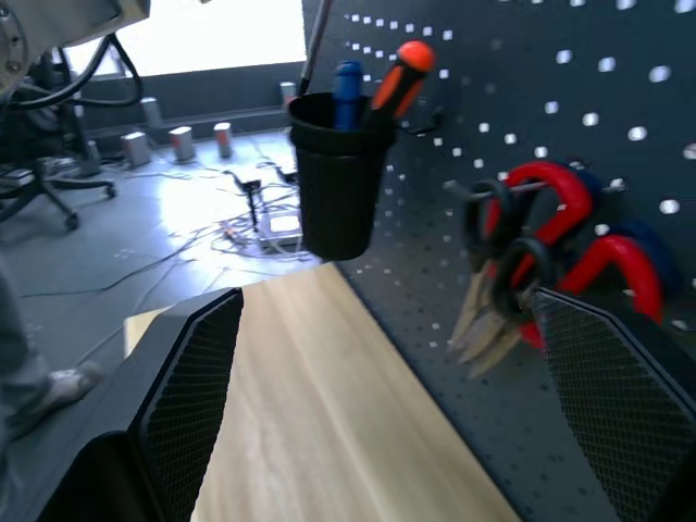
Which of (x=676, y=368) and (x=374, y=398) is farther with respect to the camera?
(x=374, y=398)

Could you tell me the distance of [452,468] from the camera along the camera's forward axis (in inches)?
14.70

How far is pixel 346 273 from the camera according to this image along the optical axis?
60.6 cm

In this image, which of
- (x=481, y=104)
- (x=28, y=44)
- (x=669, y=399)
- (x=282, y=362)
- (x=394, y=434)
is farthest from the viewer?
(x=282, y=362)

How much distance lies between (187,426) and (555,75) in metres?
0.217

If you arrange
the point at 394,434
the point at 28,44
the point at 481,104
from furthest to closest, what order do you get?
the point at 394,434 > the point at 481,104 > the point at 28,44

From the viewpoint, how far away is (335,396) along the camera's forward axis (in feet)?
1.455

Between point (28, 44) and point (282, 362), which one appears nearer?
point (28, 44)

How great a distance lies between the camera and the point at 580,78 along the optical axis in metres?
0.192

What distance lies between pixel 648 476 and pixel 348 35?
0.417 metres

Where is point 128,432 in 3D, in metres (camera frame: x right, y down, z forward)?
(-0.029, 0.023, 0.057)

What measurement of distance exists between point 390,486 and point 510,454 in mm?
104

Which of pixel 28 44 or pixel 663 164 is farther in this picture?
pixel 28 44

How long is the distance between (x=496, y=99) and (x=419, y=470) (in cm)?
30.5

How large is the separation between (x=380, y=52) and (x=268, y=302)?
345 mm

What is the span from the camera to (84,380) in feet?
4.333

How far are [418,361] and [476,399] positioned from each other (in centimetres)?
9.7

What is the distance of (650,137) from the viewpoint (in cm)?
17.1

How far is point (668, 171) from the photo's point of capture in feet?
0.553

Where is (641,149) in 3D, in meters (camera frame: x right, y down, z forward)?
(0.123, -0.047, 0.176)

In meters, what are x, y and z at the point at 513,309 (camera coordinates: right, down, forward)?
(0.090, 0.025, 0.227)

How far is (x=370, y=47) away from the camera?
1.204 feet

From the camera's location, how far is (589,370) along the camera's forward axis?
0.271 ft
